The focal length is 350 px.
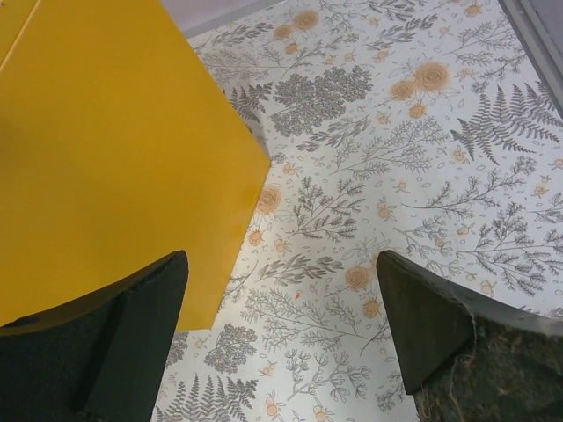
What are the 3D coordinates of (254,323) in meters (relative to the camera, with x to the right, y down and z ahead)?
(-0.038, 0.137, 0.435)

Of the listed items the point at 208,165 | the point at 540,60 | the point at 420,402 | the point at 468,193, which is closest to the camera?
the point at 420,402

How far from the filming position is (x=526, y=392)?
0.061 metres

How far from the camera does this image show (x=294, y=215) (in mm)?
461

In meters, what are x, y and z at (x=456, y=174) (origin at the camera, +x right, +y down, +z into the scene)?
(0.212, -0.050, 0.423)

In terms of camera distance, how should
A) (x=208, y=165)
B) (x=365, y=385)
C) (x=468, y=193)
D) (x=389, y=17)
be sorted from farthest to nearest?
(x=389, y=17), (x=468, y=193), (x=365, y=385), (x=208, y=165)

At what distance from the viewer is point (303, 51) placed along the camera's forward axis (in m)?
0.531

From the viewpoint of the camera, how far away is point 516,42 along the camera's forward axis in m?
0.449

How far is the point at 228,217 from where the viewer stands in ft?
1.353

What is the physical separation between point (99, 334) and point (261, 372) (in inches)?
14.81

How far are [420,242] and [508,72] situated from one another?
0.830 ft

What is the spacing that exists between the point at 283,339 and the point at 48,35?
0.367 meters

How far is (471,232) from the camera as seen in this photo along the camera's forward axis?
0.400 metres

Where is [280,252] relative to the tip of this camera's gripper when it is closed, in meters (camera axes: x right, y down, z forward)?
(-0.005, 0.031, 0.303)

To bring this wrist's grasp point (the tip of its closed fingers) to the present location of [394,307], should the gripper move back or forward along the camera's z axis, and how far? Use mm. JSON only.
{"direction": "back", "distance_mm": 21}

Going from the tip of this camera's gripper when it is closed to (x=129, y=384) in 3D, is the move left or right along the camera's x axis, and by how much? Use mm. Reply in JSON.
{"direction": "left", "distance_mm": 42}

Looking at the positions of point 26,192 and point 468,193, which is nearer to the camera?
point 26,192

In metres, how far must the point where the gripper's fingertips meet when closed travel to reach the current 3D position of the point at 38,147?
0.148

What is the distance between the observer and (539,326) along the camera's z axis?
0.226 ft

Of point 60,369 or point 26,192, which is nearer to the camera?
point 60,369

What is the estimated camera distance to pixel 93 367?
76 mm

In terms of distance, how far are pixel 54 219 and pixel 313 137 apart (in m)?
0.351

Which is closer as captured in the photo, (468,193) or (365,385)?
(365,385)

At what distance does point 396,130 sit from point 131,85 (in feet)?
1.116

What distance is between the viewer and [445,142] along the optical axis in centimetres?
43.6

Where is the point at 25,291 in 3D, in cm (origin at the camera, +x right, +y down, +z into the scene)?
(-15.2, 4.5, 20.0)

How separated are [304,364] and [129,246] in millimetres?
252
